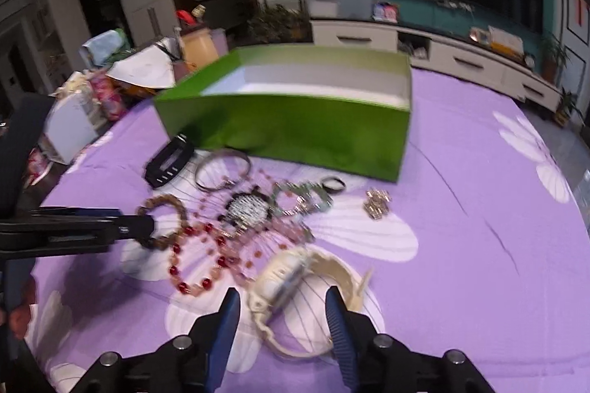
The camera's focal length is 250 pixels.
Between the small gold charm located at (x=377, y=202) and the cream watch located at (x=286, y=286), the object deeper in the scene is the small gold charm.
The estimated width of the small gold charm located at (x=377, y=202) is 2.2 cm.
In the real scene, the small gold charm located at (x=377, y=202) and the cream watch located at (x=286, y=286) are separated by 10.6 cm, point to point.
